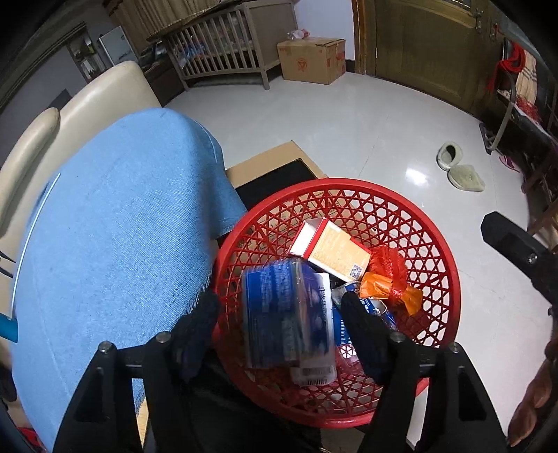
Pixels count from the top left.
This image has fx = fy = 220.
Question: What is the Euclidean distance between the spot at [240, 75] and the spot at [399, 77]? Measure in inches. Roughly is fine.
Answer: 58 inches

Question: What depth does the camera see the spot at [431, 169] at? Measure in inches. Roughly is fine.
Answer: 34 inches

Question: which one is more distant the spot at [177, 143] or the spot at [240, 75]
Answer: the spot at [240, 75]

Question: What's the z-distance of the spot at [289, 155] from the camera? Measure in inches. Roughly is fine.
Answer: 17 inches

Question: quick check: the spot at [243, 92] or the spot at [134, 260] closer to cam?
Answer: the spot at [134, 260]

